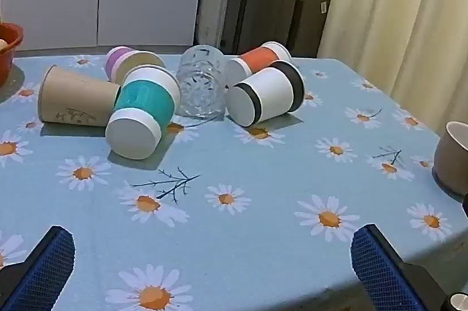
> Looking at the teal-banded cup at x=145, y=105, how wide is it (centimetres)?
That'd be about 6.0 cm.
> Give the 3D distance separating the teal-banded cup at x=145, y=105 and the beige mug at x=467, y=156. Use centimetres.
It's about 38.2 cm.
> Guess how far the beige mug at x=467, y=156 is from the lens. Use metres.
Depth: 0.341 m.
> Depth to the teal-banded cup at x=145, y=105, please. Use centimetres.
It's about 34.5 cm away.
